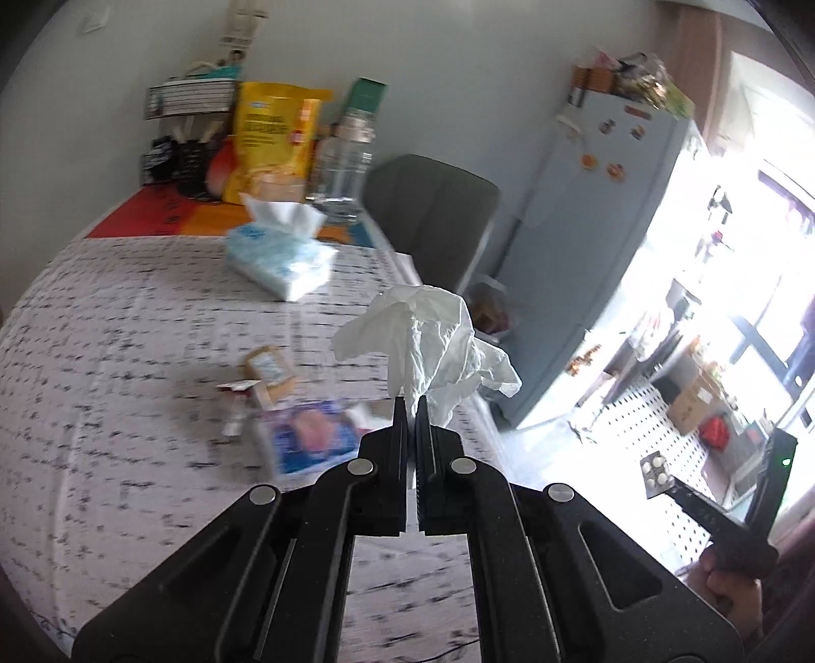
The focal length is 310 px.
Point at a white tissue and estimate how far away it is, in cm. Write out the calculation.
Location: (420, 325)
Endpoints: (373, 299), (462, 399)
Apparent span = √((462 − 373)² + (399 − 299)²) = 134 px
Physical span ≈ 6.2 cm
Distance from the camera = focal length × physical span ÷ apparent span = 310 × 6.2 ÷ 134 = 14.3 cm
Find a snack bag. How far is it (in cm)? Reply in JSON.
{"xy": [275, 116], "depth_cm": 51.4}
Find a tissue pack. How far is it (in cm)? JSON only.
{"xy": [290, 265], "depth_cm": 36.4}
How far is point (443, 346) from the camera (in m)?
0.135
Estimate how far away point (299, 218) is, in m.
0.371
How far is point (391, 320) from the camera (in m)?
0.141
